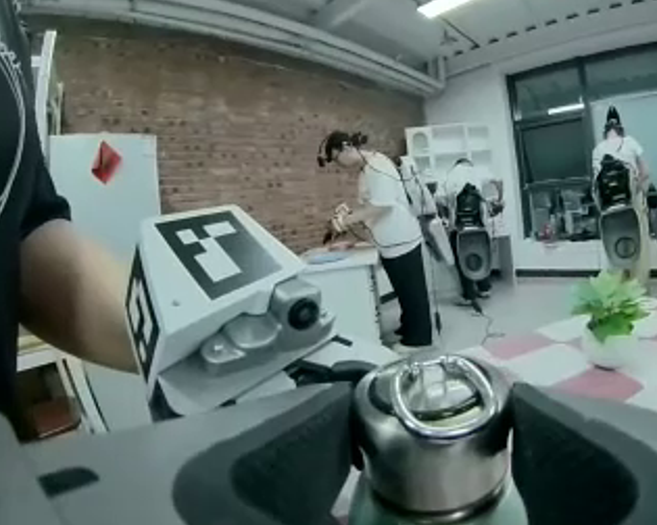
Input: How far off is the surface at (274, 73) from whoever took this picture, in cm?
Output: 254.2 centimeters.
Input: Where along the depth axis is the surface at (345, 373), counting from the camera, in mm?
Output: 171 millimeters.
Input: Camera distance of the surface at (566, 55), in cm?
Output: 236.9 centimeters.
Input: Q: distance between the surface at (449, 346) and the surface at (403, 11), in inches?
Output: 117.9 inches.
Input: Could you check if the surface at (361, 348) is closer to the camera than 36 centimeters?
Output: Yes.
